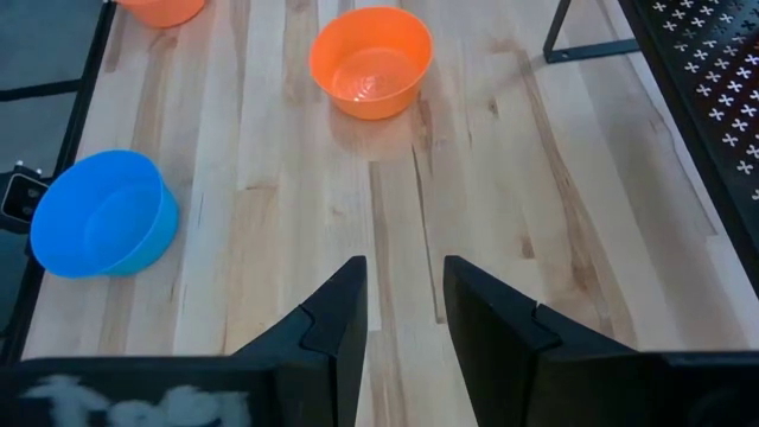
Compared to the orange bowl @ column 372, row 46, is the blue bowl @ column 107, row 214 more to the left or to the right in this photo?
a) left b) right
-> a
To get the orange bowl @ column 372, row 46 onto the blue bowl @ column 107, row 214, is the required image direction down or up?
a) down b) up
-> a
